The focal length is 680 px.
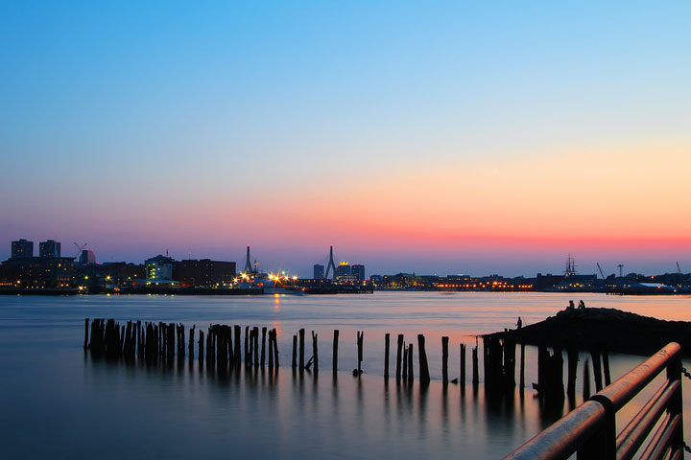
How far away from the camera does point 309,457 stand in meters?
17.2

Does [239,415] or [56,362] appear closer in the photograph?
[239,415]

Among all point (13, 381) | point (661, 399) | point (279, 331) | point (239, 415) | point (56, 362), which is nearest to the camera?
point (661, 399)

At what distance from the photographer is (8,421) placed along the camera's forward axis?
2098 cm

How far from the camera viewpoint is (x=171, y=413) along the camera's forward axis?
73.0ft

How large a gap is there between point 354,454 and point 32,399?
1409 cm

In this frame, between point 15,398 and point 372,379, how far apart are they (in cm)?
1378

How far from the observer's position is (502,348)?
25.4 m

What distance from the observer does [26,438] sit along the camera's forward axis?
61.4 ft

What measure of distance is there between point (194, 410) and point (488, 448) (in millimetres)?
10097

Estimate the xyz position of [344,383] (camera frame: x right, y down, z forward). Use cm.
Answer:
(-6, 626, 2764)

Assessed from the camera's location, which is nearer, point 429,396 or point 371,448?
point 371,448

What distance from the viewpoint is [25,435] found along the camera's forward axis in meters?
19.0

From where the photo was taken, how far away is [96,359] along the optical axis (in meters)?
36.2

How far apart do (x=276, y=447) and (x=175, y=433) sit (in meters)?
3.34

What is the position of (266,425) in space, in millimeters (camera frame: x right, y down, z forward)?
(-2409, 5941, 20688)

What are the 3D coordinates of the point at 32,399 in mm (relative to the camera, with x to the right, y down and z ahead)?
(-11555, 6247, 25078)

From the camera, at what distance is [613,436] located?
2.33 meters

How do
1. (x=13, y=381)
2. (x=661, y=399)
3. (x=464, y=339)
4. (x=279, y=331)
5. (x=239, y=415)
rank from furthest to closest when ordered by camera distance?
(x=279, y=331), (x=464, y=339), (x=13, y=381), (x=239, y=415), (x=661, y=399)

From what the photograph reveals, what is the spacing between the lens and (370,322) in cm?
7200

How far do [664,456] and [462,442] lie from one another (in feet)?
51.2

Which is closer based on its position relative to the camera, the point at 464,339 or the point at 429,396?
the point at 429,396

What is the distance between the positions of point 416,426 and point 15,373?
21.3 m
